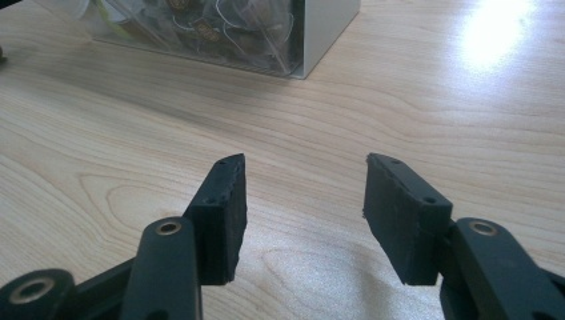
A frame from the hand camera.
i need the depth for the spot at pixel x=425, y=160
[m]
Answer:
approx. 0.151 metres
i need the depth for the spot at pixel x=97, y=35
[m]
Answer:
approx. 0.292 metres
i need the depth for the spot at pixel x=363, y=296
[m]
Answer:
approx. 0.112 metres
i need the depth for the spot at pixel x=177, y=130
[m]
Answer:
approx. 0.193 metres
